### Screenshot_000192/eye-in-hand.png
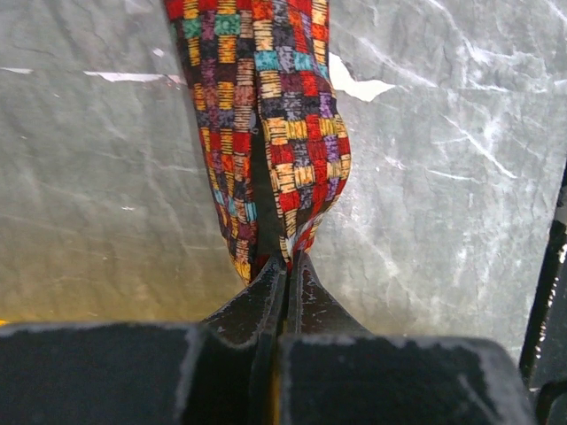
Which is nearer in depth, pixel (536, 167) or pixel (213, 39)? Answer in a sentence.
Of pixel (536, 167) and pixel (213, 39), nearest the camera position is pixel (213, 39).
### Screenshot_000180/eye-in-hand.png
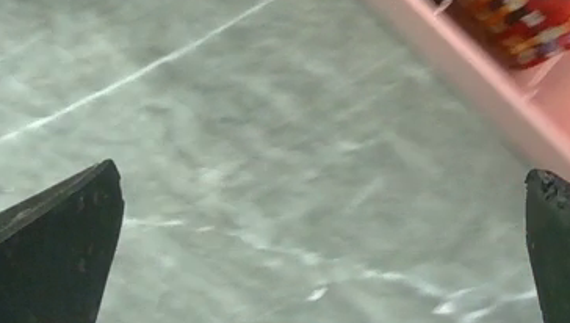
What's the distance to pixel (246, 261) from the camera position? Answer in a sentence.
The image puts pixel (246, 261) at a depth of 0.385 m.
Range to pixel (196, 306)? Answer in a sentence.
The camera's distance to pixel (196, 306) comes out to 0.383 m.
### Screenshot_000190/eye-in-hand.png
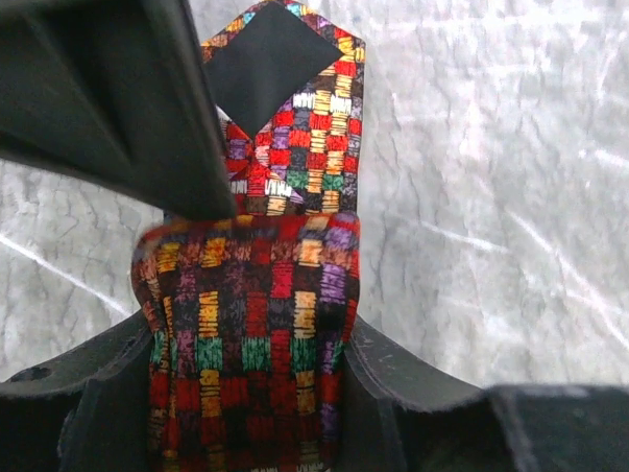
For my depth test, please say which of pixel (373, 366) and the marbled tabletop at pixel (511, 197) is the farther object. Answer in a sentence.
Out of pixel (373, 366) and the marbled tabletop at pixel (511, 197), the one further from the camera is the marbled tabletop at pixel (511, 197).
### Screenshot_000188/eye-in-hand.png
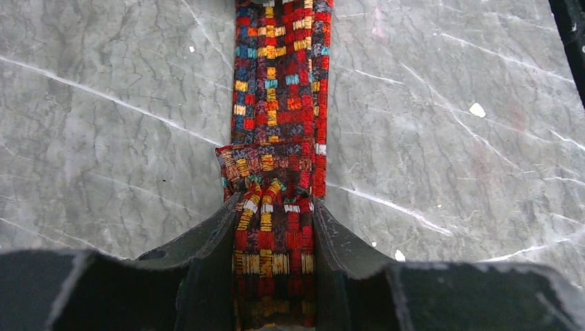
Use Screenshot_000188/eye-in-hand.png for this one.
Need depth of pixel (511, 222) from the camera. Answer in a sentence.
Pixel (511, 222) sits 0.166 m from the camera.
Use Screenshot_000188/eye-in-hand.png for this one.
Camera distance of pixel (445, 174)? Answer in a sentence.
From the look of it, pixel (445, 174) is 0.171 m from the camera.
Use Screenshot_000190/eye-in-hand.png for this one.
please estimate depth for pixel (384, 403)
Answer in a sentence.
Looking through the camera, pixel (384, 403) is about 0.062 m away.
